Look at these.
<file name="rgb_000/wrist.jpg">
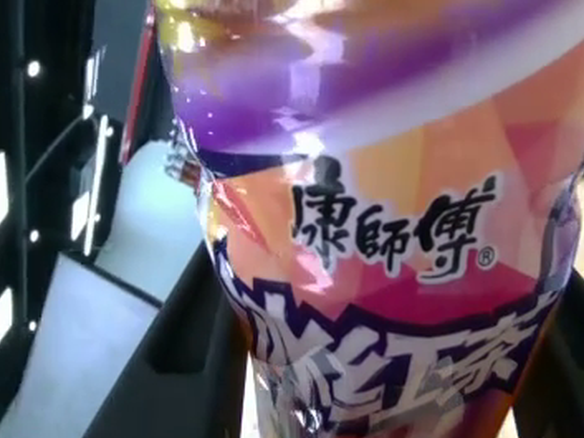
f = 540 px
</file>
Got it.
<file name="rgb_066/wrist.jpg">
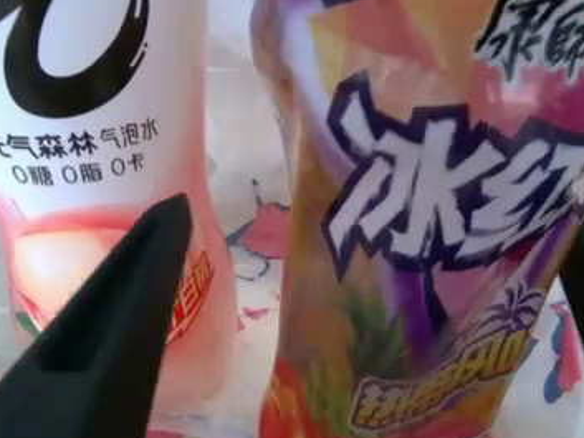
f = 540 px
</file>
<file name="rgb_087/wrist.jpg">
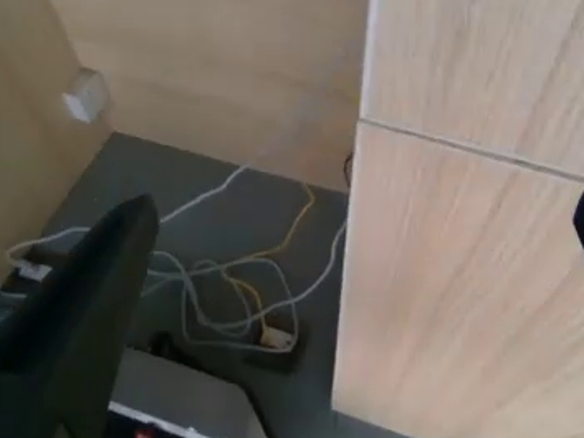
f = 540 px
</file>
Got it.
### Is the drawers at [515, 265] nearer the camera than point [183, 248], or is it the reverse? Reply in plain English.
The drawers at [515, 265], it seems.

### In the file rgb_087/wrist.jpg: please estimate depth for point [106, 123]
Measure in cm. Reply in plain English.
It's about 131.4cm away.

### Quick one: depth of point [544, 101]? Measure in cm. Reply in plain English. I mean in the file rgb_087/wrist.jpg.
26.4cm.

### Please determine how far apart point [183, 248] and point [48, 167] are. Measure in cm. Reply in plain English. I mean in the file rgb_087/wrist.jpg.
Close to 32.9cm.

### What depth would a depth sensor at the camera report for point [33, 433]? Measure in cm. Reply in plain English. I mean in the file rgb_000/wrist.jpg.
The camera is 81.7cm from point [33, 433].

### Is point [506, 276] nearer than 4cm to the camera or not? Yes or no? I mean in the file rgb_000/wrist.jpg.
No.

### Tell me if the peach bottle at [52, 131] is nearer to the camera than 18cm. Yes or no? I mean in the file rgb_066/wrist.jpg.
Yes.

